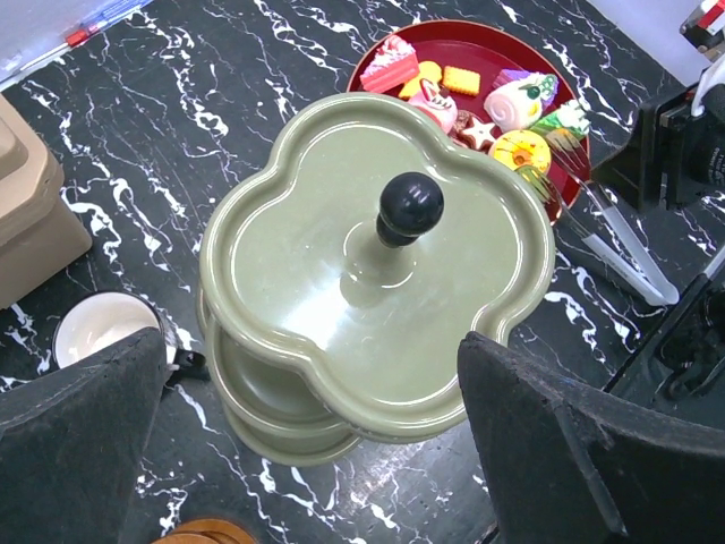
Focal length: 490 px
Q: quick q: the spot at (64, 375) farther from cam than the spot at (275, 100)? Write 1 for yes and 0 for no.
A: 0
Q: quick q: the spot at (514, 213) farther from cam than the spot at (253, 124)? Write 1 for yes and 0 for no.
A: 0
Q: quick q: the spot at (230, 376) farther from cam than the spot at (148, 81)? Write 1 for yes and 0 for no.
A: 0
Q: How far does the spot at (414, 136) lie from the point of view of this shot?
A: 314mm
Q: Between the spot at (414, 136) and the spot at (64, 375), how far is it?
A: 259mm
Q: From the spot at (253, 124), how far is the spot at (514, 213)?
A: 367mm
